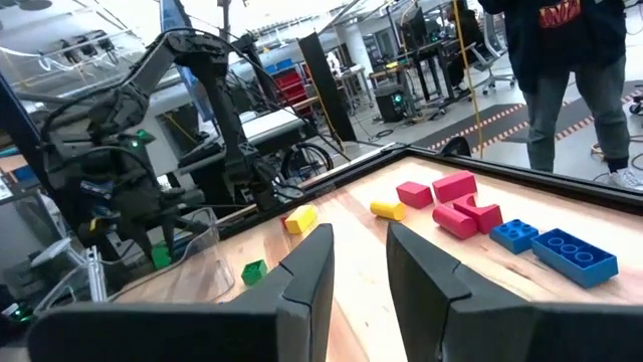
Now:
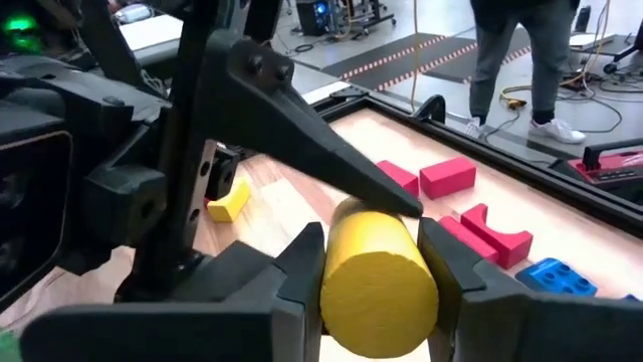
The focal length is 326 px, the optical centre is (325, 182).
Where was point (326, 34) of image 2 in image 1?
[404, 119]
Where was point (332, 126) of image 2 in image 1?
[381, 170]
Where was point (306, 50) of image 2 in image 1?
[387, 135]
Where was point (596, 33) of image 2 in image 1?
out of view
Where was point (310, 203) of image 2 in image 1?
[357, 217]
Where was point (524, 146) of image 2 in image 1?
hidden
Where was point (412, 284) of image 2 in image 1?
moved
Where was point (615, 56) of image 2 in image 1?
out of view
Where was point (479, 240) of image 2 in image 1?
[461, 214]
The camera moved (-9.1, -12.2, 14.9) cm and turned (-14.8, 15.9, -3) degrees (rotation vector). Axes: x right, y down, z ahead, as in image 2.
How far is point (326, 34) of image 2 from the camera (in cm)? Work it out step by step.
Match in image 1: (404, 119)
Lens distortion: small
Without the rotation = (404, 119) rotated by (14.8, -15.9, 3) degrees = (320, 30)
Shift in x = 320 − 326 = -6 px, too small to triangulate
Estimated depth ≈ 521.8 cm
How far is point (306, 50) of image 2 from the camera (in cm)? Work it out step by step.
Match in image 1: (387, 135)
Lens distortion: small
Without the rotation = (387, 135) rotated by (14.8, -15.9, 3) degrees = (301, 46)
Shift in x = 301 − 306 = -5 px, too small to triangulate
Estimated depth ≈ 481.9 cm
